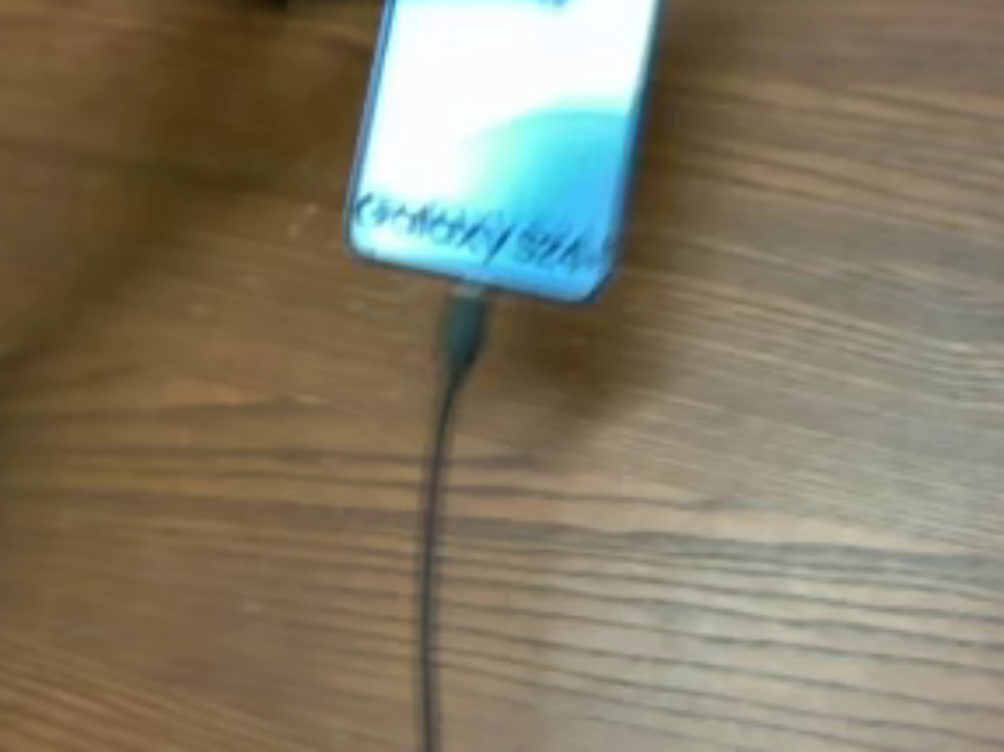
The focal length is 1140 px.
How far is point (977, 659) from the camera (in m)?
0.369
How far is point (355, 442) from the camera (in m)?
0.441
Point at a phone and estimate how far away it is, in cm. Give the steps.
Pixel: (515, 57)
Edges: (387, 20), (648, 70)
Apparent span = sqrt((648 - 387)^2 + (70 - 20)^2) = 266 px
Physical span: about 7.2 cm
Distance = focal length * physical span / apparent span = 1140 * 7.2 / 266 = 30.9 cm
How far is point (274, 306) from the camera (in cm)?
46.3
